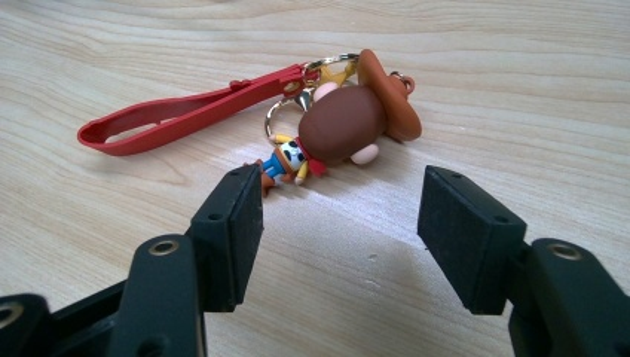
> Which of these two is further from the camera: the red strap, pixel [127, 45]?
Pixel [127, 45] sits farther back.
> Estimate how far pixel [34, 107] lies from pixel [584, 140] in the physical scene.
About 0.272m, straight-line.
> Which has more distance from the camera: pixel [575, 200] or pixel [497, 61]?
It's pixel [497, 61].
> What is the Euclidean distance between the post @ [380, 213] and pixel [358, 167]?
I can't find the post in this picture.
> Where in the image do you see a keychain, and how far from the camera (in m)?
[338, 122], 0.125m
